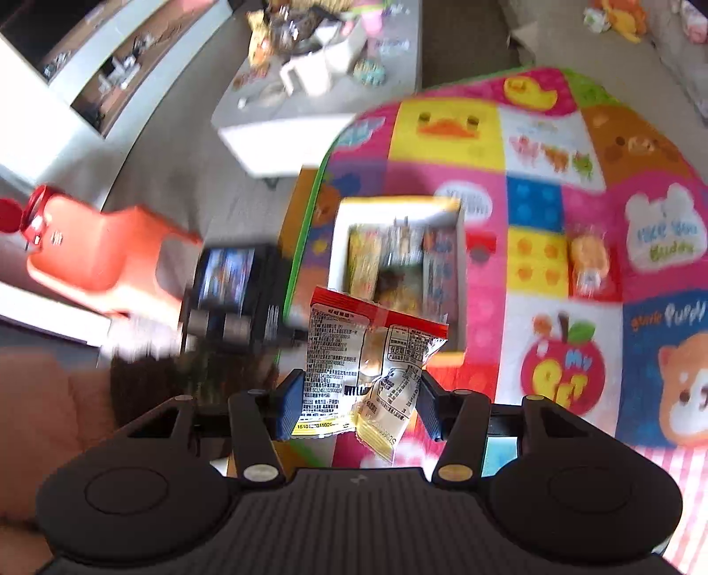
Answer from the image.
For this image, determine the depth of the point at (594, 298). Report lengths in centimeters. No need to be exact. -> The depth of the point at (594, 298) is 39 cm.
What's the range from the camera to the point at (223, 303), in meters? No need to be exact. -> From where the picture was taken, the point at (223, 303) is about 0.24 m away.
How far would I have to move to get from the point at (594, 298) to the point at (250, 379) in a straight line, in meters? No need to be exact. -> A straight line from the point at (594, 298) to the point at (250, 379) would be 0.45 m long.
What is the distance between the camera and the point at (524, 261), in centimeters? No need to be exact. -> From the viewpoint of this photo, the point at (524, 261) is 43 cm away.
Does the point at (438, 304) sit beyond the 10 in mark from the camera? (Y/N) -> Y
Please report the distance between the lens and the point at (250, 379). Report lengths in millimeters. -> Measured from the camera, the point at (250, 379) is 252 mm away.
